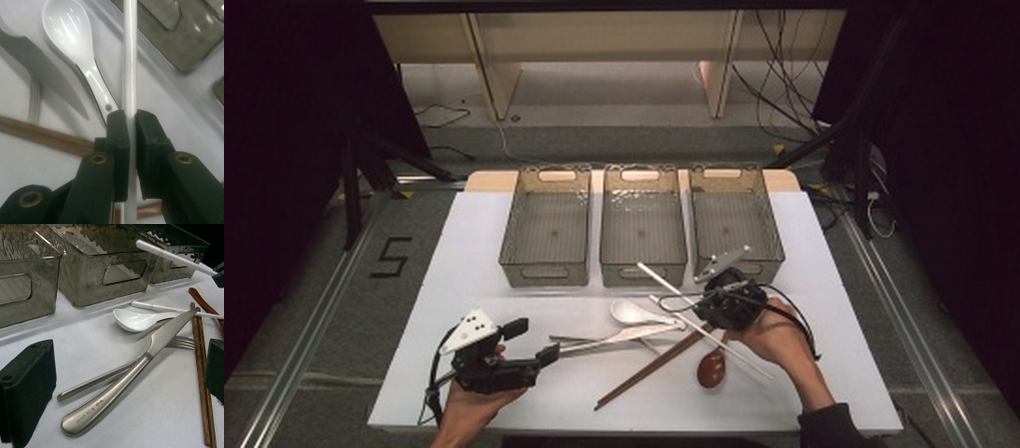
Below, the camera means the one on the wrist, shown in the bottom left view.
Between point [14, 402] and the fork at [178, 342], how far is it (centimetres)? Roughly is fine.

25 centimetres

How far back from point [23, 255] is point [170, 239] along the optical axis (centimetres)? Roughly is fine.

21 centimetres

From the camera, how far is point [34, 404] (centimetres)? Roughly is fine.

8 centimetres

